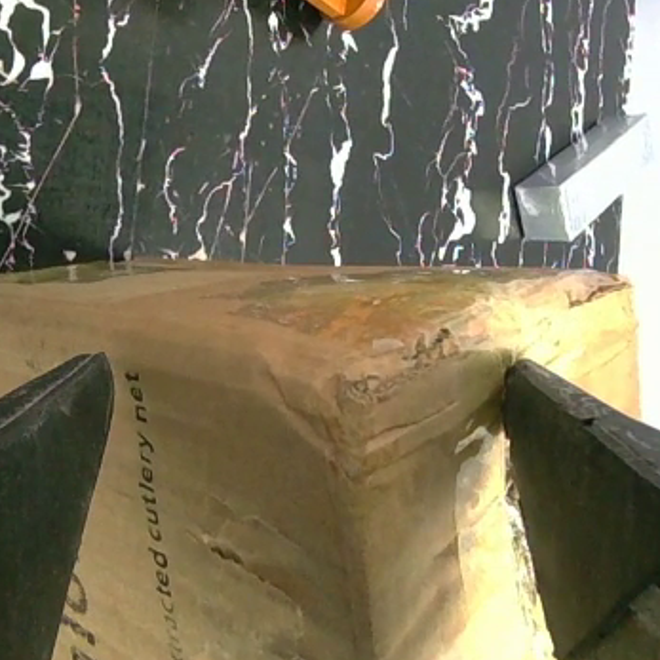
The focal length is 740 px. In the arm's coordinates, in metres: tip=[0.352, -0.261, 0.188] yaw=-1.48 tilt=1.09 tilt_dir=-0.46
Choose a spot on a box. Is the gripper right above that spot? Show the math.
Box: at (305, 554)
Spot straight below the gripper: (301, 376)
Error right in the picture ≈ -0.020 m
Error up in the picture ≈ -0.025 m
Picture right, in the arm's axes = (cos(yaw), sin(yaw)) = (cos(-1.48), sin(-1.48)) = (0.091, -0.996)
Picture up, in the arm's axes = (-sin(yaw), cos(yaw)) = (0.996, 0.091)
Move = error right * picture right + error up * picture up = -0.020 * (0.091, -0.996) + (-0.025) * (0.996, 0.091) = (-0.027, 0.018) m
New position = tip + move = (0.352, -0.261) + (-0.027, 0.018) = (0.325, -0.243) m
Distance to move = sqrt((-0.027)^2 + 0.018^2) = 0.032 m
Lined up (within 0.02 m)? 0.032 >= 0.02, so no
